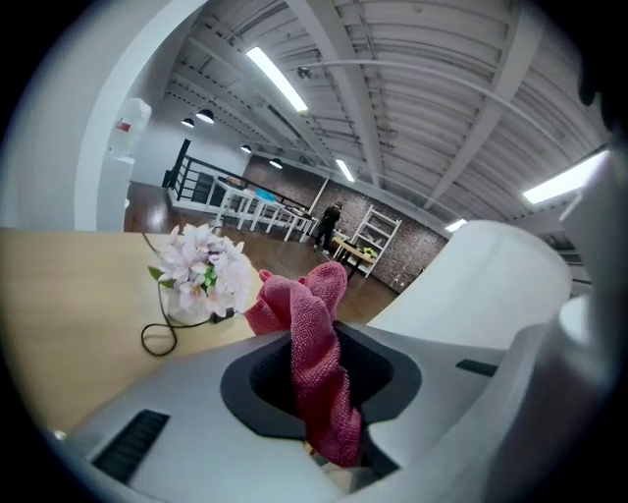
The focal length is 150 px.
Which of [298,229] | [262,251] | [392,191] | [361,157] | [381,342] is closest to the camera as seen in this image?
[381,342]

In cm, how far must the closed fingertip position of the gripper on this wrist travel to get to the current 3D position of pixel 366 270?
450.6

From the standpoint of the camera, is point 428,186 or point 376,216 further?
point 376,216

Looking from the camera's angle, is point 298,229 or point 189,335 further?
point 298,229

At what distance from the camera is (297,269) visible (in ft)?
8.552

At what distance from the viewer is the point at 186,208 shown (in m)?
2.350

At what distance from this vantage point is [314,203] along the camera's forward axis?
510.3cm

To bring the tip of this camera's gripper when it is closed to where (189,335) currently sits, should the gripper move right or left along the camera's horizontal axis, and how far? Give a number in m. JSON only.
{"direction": "left", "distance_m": 0.271}

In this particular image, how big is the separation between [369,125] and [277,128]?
2.786 metres

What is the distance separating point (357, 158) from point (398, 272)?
357.8cm

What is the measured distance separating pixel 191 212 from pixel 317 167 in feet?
14.074

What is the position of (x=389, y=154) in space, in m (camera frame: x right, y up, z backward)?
(1.617, 2.054, -2.739)

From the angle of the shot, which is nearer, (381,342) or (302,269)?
(381,342)

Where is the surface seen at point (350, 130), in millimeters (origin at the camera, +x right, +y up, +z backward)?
(749, 2506, -2607)

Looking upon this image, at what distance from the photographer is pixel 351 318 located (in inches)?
79.08

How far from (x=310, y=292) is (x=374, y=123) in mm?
3074

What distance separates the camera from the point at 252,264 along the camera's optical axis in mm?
2005

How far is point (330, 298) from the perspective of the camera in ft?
0.339

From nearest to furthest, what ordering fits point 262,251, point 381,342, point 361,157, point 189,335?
point 381,342 < point 189,335 < point 262,251 < point 361,157

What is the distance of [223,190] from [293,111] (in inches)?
93.60

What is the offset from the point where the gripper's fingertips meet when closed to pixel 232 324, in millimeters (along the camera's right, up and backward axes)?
(-216, -138, -205)

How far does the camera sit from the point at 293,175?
17.261ft

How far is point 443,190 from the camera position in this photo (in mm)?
2349

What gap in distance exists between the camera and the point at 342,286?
0.359 ft

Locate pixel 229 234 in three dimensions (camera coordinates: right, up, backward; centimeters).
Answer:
(-154.9, 24.5, -242.4)

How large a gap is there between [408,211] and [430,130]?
291.1 centimetres

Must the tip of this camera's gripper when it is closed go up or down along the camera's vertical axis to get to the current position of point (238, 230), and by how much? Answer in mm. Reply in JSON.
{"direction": "up", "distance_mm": 414}
